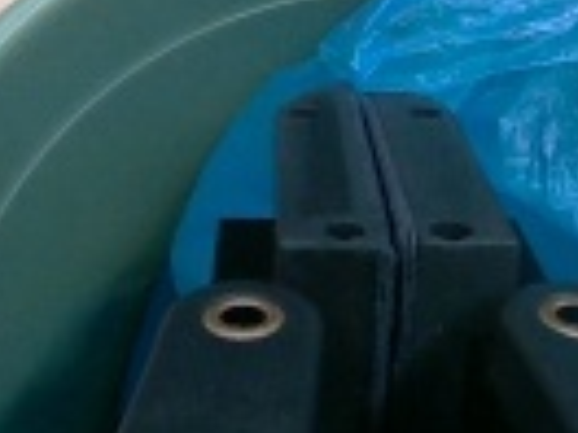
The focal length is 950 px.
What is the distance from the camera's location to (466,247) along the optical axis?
0.08m

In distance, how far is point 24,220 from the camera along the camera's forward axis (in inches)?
7.63

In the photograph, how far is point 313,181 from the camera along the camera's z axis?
93mm

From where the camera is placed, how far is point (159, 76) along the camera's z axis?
212mm

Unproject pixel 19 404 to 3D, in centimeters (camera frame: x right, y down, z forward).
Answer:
(-5.7, 4.0, 20.4)

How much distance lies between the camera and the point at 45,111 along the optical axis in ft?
0.62

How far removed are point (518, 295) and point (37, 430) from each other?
6.30 inches

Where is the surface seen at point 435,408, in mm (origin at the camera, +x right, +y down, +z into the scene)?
(13, 17, 85)

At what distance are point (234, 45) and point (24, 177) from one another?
0.198 feet

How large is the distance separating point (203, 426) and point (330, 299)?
0.02 meters

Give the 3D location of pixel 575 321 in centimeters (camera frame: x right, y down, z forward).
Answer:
(2.2, 0.8, 7.5)

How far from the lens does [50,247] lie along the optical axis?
0.668 ft

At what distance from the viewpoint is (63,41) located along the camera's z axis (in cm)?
18.5

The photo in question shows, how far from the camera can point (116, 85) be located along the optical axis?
0.669 feet

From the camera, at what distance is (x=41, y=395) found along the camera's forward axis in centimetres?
21.3
